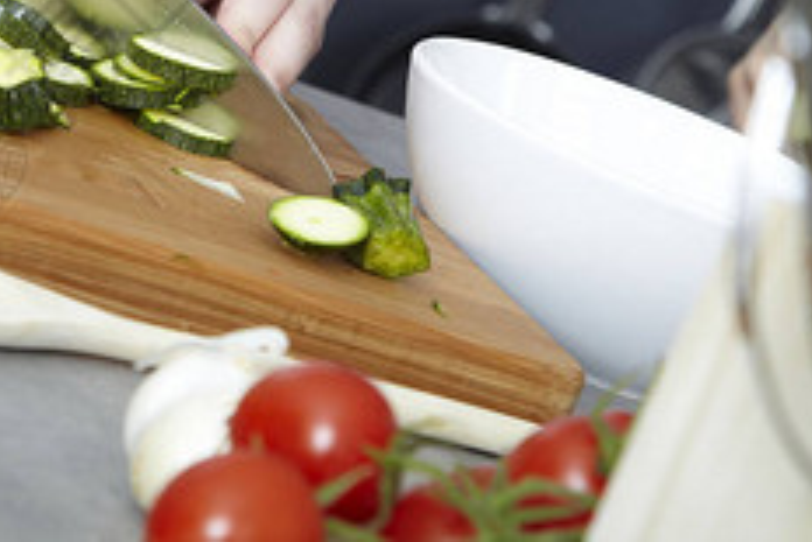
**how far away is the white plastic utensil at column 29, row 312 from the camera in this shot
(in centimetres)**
About 86.0 cm.

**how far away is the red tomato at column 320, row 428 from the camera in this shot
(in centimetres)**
About 74.5 cm.

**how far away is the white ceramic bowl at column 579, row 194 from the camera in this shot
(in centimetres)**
About 97.6 cm.

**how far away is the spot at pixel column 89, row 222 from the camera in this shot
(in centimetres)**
About 94.4 cm.

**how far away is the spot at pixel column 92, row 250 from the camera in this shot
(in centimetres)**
About 94.0 cm.

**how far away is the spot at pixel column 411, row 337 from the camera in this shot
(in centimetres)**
About 96.9 cm.

